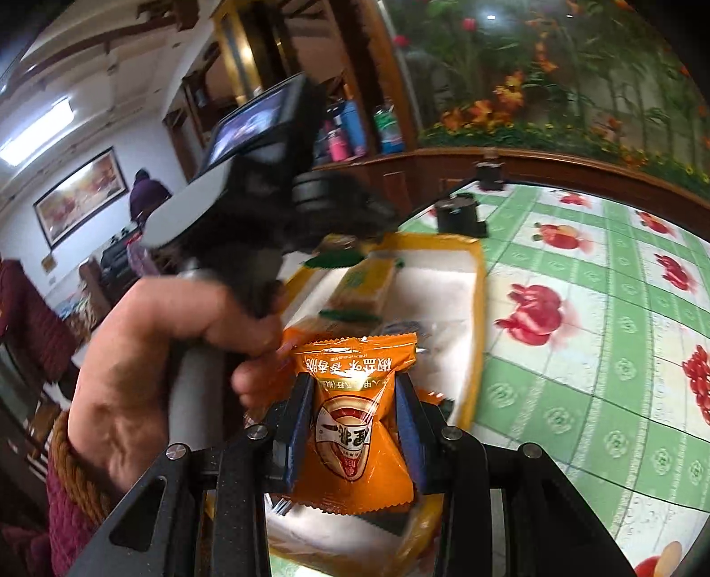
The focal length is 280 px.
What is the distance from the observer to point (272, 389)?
120 millimetres

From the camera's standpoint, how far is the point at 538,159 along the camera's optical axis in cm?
89.8

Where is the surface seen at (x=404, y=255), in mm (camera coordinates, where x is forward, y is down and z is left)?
(308, -38, -56)

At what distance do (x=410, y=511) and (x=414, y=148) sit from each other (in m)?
1.508

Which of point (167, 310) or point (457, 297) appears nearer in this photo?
point (167, 310)

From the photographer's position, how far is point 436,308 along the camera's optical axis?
25.4cm

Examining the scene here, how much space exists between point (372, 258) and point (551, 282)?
20.7 cm

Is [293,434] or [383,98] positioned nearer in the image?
[293,434]

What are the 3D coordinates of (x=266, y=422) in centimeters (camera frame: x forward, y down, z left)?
(8.2, 4.5, 3.0)

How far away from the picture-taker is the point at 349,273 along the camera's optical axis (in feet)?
0.952

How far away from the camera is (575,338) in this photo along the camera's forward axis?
0.178 metres

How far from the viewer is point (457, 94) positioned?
1.022 m

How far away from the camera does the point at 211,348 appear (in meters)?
0.100

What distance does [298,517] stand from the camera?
12.4 centimetres

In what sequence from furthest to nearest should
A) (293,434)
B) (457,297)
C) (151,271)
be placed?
1. (151,271)
2. (457,297)
3. (293,434)

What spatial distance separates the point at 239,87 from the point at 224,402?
99.14 inches

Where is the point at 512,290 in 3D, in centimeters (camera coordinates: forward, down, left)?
(25.0, 0.0, -16.1)

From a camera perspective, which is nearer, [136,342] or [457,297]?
[136,342]

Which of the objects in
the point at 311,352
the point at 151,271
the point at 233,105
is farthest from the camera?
the point at 233,105

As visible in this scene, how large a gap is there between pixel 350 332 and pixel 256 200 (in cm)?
15.5

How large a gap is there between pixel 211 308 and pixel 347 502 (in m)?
0.092

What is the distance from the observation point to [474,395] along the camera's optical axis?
0.417 feet

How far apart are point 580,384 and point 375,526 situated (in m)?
0.173
